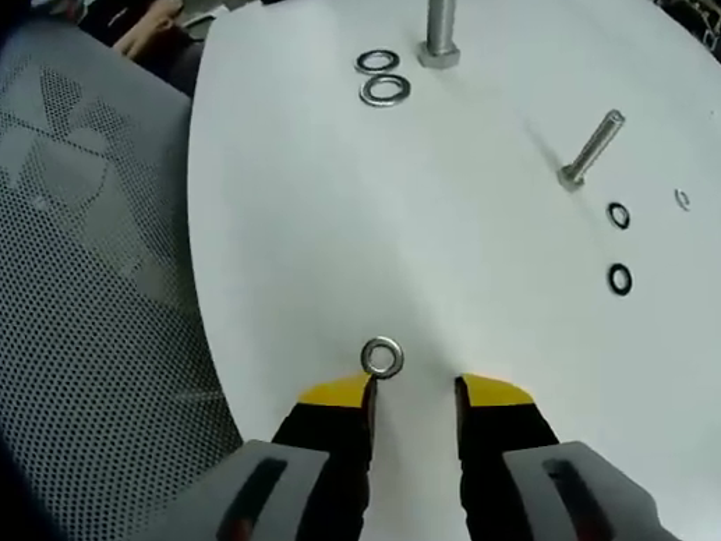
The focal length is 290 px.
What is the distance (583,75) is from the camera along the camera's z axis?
16.3cm

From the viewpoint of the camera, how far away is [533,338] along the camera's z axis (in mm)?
122

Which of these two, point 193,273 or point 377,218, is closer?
point 377,218

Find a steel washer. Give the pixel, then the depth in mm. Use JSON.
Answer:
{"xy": [381, 360], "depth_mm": 132}

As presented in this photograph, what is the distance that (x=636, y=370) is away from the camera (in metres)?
0.103

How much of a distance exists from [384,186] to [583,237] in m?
0.118

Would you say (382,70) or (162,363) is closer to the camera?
(162,363)

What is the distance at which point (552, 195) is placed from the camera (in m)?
0.139

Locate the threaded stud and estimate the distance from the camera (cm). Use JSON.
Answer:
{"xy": [439, 25], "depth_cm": 14.8}

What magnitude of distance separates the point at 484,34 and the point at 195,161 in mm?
277

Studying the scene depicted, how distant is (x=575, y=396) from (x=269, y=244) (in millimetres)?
181

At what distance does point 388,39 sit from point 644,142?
242 millimetres

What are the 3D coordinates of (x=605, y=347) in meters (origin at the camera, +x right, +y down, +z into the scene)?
(0.126, 0.045, 0.111)

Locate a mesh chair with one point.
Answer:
[76, 262]

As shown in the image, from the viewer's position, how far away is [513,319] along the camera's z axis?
0.126 metres

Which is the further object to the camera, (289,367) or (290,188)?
(290,188)

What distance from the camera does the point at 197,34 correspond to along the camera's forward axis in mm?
645

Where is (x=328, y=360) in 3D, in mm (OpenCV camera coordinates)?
(-16, 43, 137)

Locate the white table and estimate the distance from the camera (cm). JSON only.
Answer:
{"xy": [356, 223], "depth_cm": 15.4}

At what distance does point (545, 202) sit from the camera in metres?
0.139

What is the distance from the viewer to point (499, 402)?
0.082m
